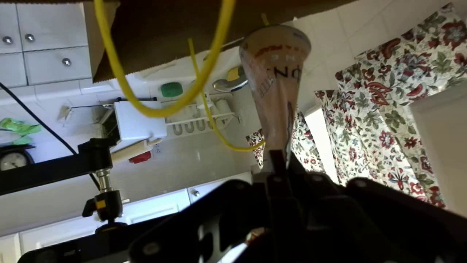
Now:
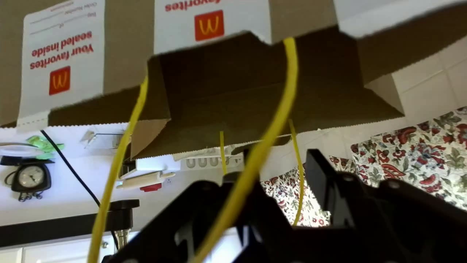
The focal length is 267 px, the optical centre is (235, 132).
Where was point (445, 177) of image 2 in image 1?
[432, 84]
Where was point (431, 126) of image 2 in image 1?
[415, 33]
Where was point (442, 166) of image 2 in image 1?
[428, 74]
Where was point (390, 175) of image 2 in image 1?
[377, 94]
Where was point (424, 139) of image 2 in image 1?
[409, 49]
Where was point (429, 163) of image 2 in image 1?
[415, 73]
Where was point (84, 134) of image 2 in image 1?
[59, 111]
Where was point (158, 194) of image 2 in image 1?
[149, 166]
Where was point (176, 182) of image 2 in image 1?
[166, 151]
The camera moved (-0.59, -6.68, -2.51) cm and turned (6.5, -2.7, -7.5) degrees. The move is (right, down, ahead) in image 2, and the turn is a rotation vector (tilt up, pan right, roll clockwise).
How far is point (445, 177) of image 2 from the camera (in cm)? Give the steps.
Match in image 1: (432, 84)
Lens distortion: small
Corrected for the turn = (432, 84) rotated by (-6.5, 2.7, 7.5) degrees = (453, 141)
Shift in y = 141 - 177 = -36 px
Pixels from centre = 141 - 132 = 9 px
Depth = (focal length * move down - pixels from centre * move ahead) / shift = (267 * (-6.68) - 9 * (-2.51)) / (-36) = (-1783.56 - (-22.59)) / (-36) = -1760.97 / (-36) = 48.9 cm
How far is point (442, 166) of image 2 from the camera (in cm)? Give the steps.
Match in image 1: (428, 74)
Lens distortion: small
Corrected for the turn = (428, 74) rotated by (-6.5, 2.7, 7.5) degrees = (449, 130)
Shift in y = 130 - 166 = -36 px
Pixels from centre = 130 - 132 = -2 px
Depth = (focal length * move down - pixels from centre * move ahead) / shift = (267 * (-6.68) - (-2) * (-2.51)) / (-36) = (-1783.56 - 5.02) / (-36) = -1788.58 / (-36) = 49.7 cm
